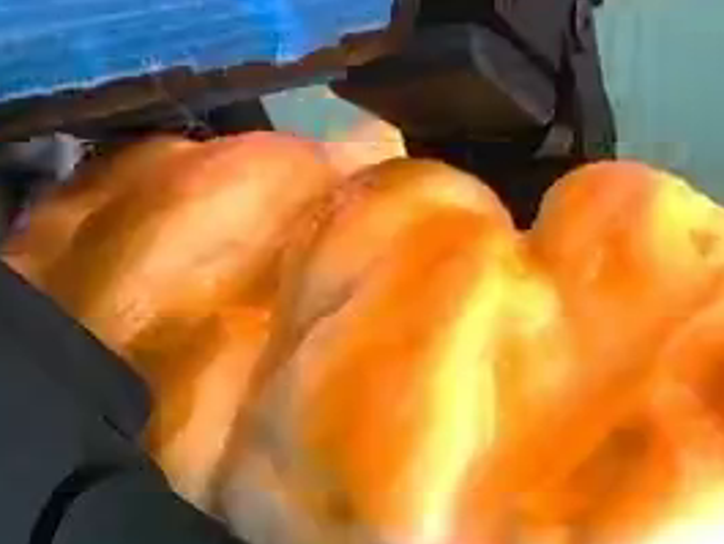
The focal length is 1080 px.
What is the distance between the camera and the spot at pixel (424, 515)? 104 millimetres
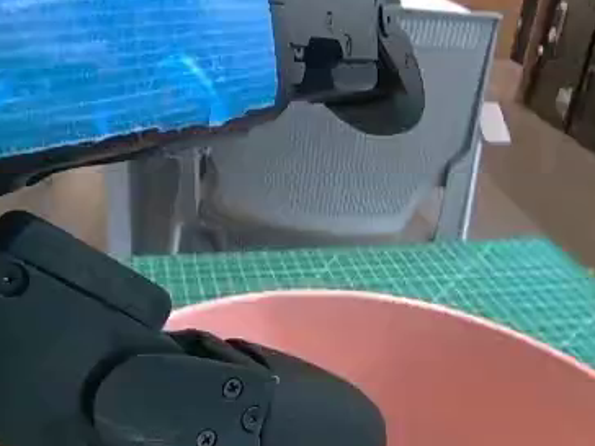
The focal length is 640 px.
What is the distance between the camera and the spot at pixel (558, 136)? 3028 millimetres
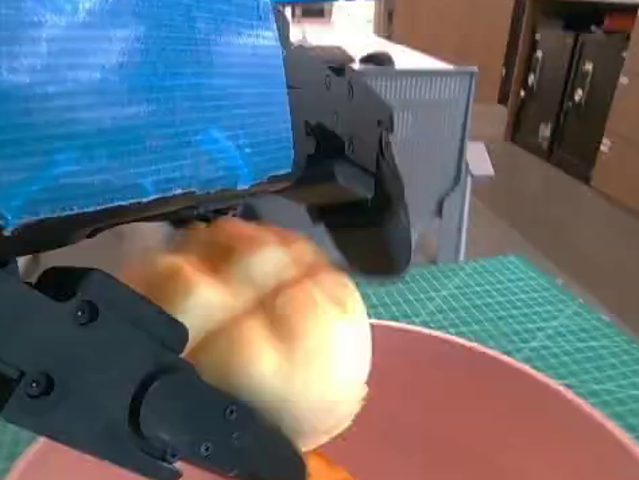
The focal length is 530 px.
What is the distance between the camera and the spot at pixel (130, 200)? 69 millimetres
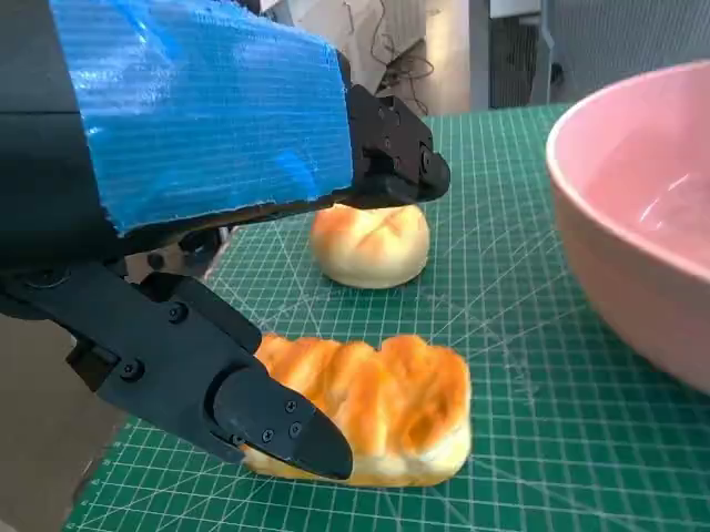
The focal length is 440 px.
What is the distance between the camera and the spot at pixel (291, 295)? 286 millimetres
